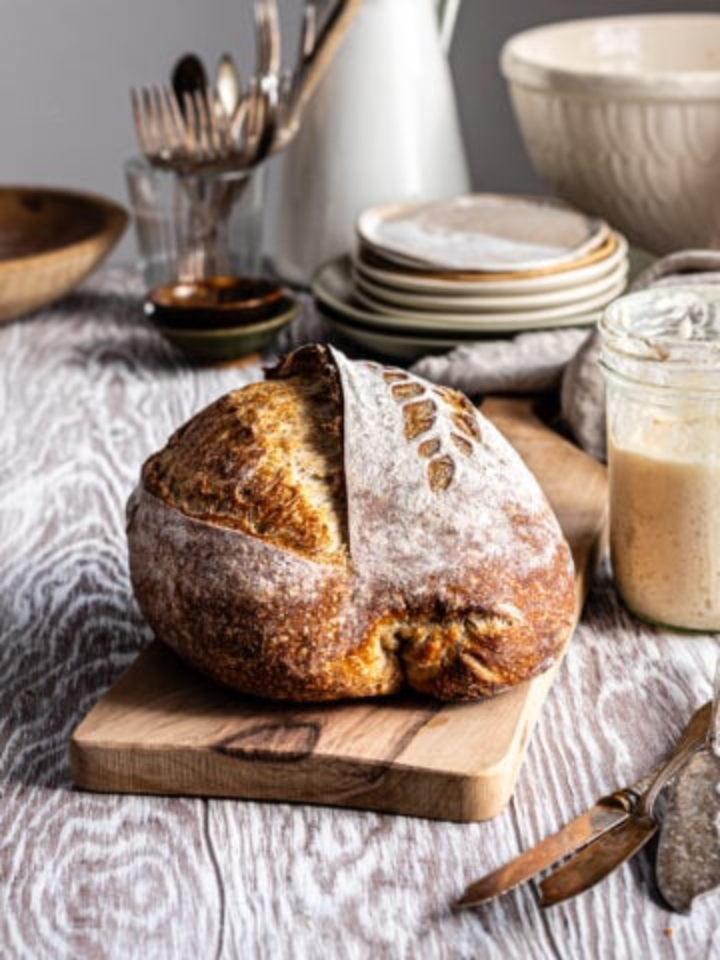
> What distance is pixel <471, 17> from the camera at?
A. 1.97 m
B. 2.92 m
A
> Give me the range from the camera to the small dark ceramic dish seen at <231, 337>.
A. 2.46 m
B. 1.53 m
B
> How far is the glass jar of utensil seen at <197, 223> from me, looking through this camera?
A. 0.76 m
B. 1.63 m
C. 0.36 m
B
> Which is further off, the silver spoon seen at <229, 85> or pixel <489, 503>?
A. the silver spoon seen at <229, 85>
B. pixel <489, 503>
A
> Estimate the distance between the camera and the sourdough bread loaf seen at <349, 539>.
A. 1.11 m
B. 1.68 m
C. 3.83 m
D. 2.54 m
A
> What's the z-distance of the butter knife seen at <569, 835> from the camera?
A. 1.05 m
B. 0.21 m
C. 0.61 m
D. 0.36 m
A
> From where the camera sits, does pixel <691, 395> lie nearer than pixel <685, 233>?
A. No
B. Yes
B
> How far is the glass jar of utensil seen at <197, 223> to the butter knife seen at <569, 835>?
A. 0.98 m
B. 0.69 m
B
